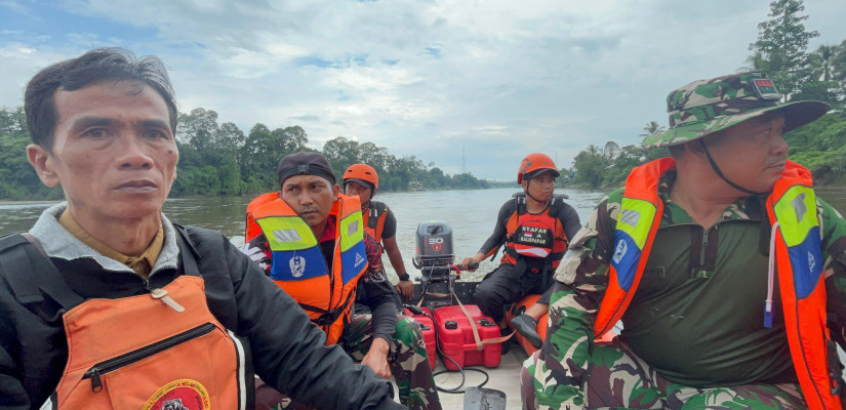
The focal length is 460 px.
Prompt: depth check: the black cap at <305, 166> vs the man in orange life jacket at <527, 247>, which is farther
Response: man in orange life jacket

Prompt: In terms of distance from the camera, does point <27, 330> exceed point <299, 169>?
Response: No

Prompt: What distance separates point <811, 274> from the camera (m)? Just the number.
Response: 0.99

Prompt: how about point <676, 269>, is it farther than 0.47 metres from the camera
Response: Yes

